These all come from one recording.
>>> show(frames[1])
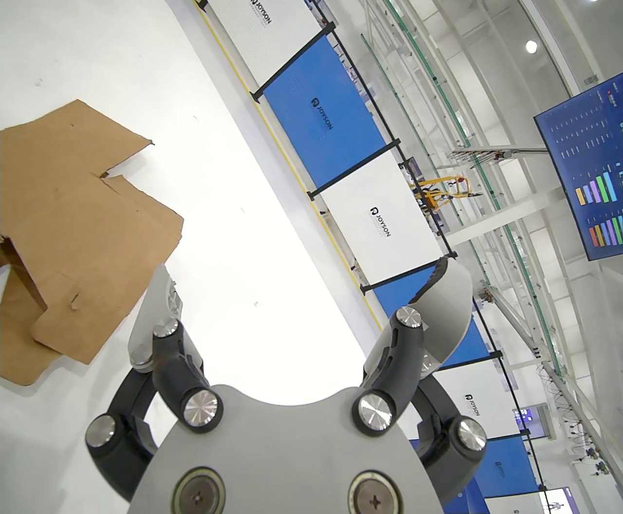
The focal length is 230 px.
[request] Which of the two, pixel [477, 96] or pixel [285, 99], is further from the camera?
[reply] pixel [477, 96]
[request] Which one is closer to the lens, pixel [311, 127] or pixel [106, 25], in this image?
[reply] pixel [106, 25]
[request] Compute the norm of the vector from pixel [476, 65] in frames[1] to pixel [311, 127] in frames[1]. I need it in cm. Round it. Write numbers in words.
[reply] three hundred six centimetres
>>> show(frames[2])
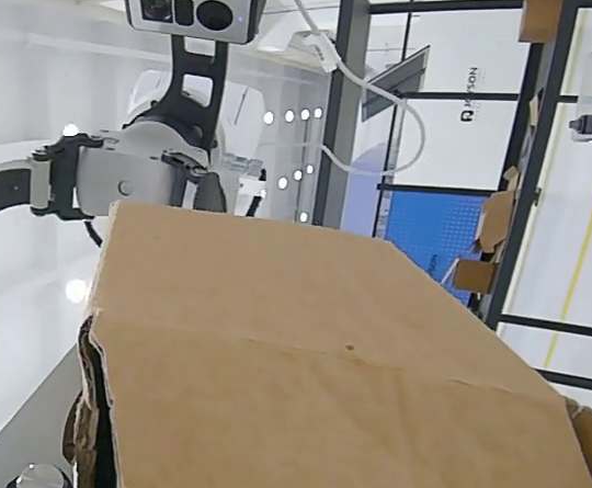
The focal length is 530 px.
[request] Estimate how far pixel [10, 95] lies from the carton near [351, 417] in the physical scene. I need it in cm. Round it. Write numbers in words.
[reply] four hundred forty centimetres
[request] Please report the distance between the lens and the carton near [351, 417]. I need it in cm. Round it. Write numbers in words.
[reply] nine centimetres
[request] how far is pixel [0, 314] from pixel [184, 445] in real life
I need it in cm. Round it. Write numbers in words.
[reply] four hundred twenty-four centimetres
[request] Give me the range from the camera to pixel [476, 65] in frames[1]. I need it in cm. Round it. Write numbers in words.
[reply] three hundred twenty-five centimetres
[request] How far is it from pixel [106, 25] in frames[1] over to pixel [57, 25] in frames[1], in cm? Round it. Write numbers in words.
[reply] nine centimetres
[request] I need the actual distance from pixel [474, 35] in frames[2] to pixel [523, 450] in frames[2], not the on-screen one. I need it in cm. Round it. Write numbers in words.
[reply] four hundred forty-seven centimetres
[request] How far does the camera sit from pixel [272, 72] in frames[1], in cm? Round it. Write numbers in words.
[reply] two hundred seventy-five centimetres
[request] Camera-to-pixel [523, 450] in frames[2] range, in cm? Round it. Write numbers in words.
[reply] nine centimetres
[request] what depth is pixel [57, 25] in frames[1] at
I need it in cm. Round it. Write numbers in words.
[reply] twenty-four centimetres
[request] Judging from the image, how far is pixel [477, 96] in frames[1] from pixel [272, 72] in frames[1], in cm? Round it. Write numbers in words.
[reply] three hundred thirty-one centimetres
